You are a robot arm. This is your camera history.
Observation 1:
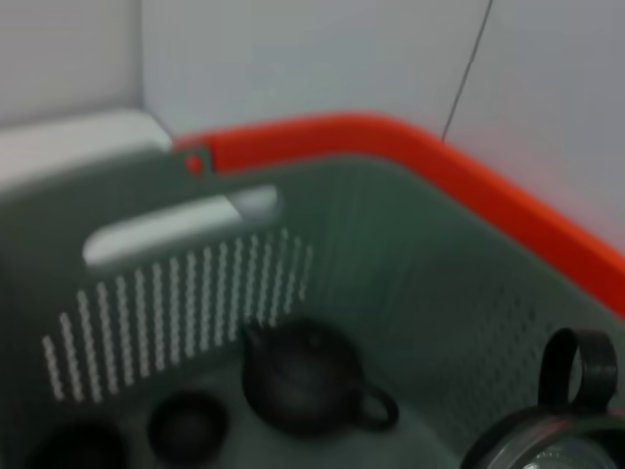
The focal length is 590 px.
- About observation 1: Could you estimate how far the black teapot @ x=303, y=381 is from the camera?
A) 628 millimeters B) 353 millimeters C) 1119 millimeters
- B) 353 millimeters
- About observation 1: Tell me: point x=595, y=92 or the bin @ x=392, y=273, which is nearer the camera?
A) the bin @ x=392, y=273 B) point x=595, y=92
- B) point x=595, y=92
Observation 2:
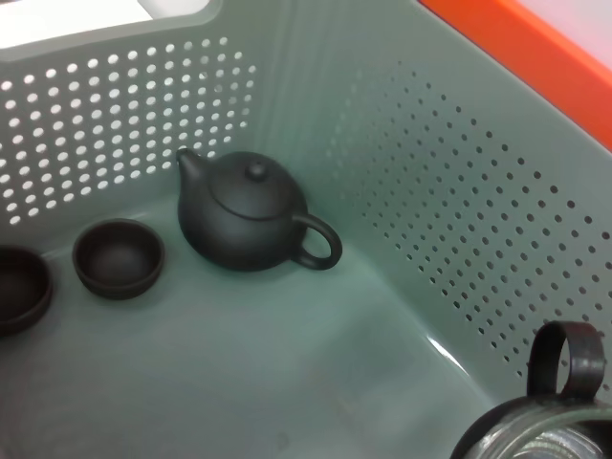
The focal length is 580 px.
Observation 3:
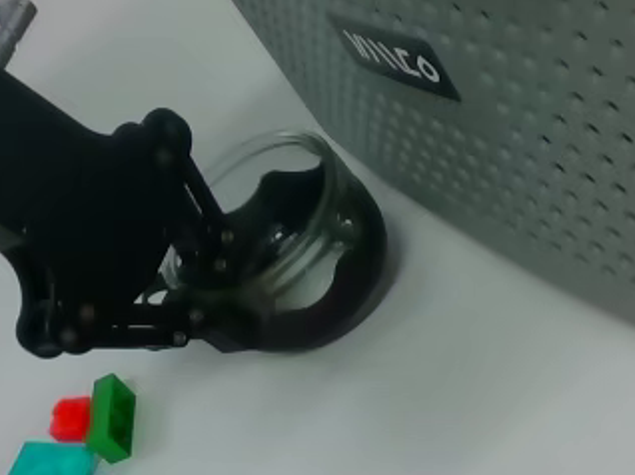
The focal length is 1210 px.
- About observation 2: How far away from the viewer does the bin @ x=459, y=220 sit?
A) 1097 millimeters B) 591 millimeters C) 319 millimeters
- C) 319 millimeters
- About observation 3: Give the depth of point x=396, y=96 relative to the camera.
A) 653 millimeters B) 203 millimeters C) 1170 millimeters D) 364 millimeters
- D) 364 millimeters
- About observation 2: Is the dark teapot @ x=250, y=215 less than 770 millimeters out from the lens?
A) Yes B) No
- A) Yes
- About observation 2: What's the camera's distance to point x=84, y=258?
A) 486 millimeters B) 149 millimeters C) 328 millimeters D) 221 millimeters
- C) 328 millimeters
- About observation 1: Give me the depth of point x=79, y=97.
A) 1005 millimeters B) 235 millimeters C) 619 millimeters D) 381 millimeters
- C) 619 millimeters
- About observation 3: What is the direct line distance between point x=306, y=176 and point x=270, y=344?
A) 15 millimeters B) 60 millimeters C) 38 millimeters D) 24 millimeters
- B) 60 millimeters
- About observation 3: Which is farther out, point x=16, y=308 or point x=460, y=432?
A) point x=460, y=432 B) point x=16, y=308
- B) point x=16, y=308
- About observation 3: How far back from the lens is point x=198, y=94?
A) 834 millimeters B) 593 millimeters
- B) 593 millimeters
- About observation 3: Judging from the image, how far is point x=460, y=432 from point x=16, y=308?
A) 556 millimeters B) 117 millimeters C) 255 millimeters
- C) 255 millimeters
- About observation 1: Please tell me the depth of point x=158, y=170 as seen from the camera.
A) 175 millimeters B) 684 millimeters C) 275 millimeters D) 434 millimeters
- C) 275 millimeters
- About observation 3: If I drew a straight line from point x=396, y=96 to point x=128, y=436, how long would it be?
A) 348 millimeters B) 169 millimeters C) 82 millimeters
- B) 169 millimeters
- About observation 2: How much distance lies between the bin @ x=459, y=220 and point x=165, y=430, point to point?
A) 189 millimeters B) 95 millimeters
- A) 189 millimeters
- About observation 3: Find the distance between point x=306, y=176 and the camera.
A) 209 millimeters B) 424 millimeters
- B) 424 millimeters
